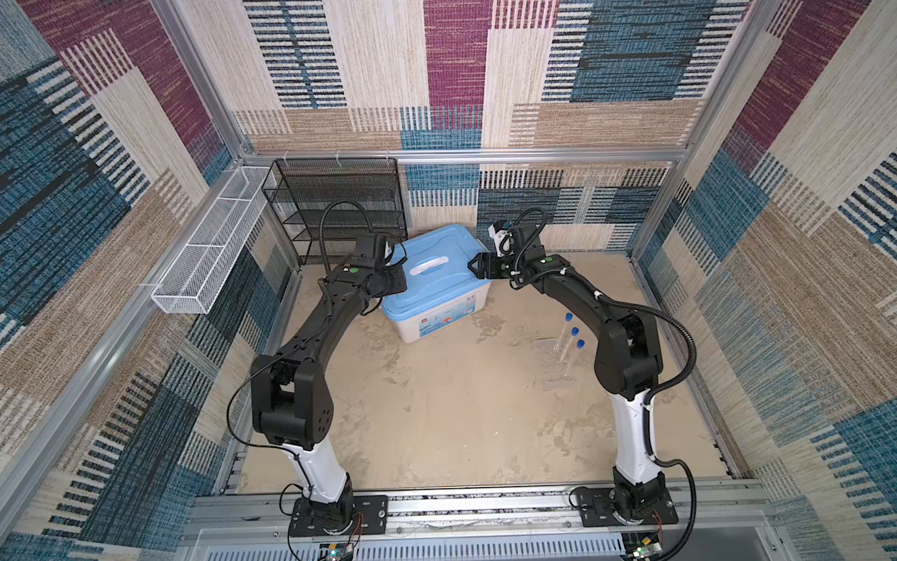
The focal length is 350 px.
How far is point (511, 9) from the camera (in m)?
0.731
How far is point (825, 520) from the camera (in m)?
0.645
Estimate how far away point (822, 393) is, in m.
0.645
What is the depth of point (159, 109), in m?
0.699
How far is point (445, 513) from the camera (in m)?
0.755
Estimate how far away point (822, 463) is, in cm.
64.9
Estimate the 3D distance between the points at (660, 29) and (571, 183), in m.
0.403
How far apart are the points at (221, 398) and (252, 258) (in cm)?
38.5
